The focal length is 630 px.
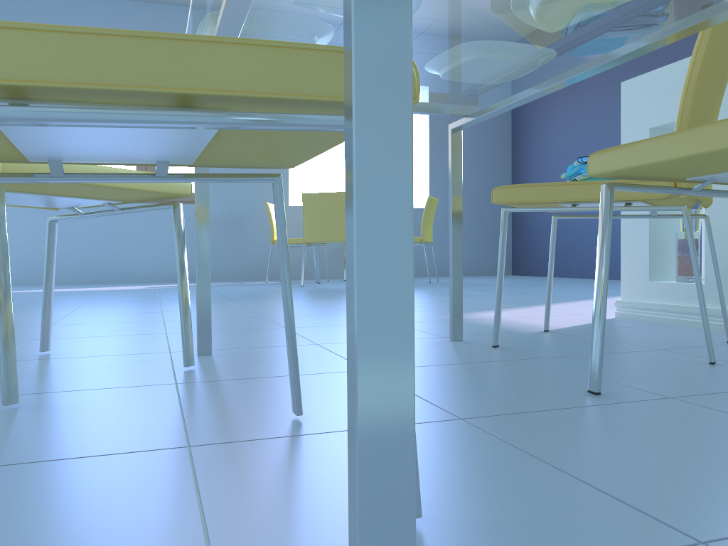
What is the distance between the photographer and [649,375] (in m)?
1.14

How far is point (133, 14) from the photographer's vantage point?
5.58 metres

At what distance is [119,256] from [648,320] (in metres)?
4.72

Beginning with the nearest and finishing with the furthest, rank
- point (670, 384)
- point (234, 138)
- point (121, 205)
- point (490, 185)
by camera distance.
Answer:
point (234, 138)
point (670, 384)
point (121, 205)
point (490, 185)

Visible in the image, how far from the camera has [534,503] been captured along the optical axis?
55 cm

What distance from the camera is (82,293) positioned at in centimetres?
397

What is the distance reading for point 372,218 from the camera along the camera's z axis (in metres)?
0.31

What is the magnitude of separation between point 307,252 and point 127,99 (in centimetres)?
569

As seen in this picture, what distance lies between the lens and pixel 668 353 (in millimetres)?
1378

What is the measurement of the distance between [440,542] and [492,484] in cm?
14

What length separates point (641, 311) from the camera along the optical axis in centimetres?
205

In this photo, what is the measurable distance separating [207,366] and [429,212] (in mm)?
3992

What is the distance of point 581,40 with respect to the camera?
41.8 inches

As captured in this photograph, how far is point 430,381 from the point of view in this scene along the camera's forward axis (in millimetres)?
1098

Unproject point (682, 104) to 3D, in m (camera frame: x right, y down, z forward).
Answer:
(0.64, -0.34, 1.26)

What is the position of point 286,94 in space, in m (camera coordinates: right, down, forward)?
(-0.06, -0.13, 0.47)

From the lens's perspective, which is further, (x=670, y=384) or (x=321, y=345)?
(x=321, y=345)

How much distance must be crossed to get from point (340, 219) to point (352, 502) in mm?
4406

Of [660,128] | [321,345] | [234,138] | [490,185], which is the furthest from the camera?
[490,185]

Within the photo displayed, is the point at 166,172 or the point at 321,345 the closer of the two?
the point at 166,172

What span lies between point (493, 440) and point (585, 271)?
5.30m

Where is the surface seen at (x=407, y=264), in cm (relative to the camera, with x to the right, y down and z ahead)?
(2, 0, 32)

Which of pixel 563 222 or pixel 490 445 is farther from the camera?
pixel 563 222
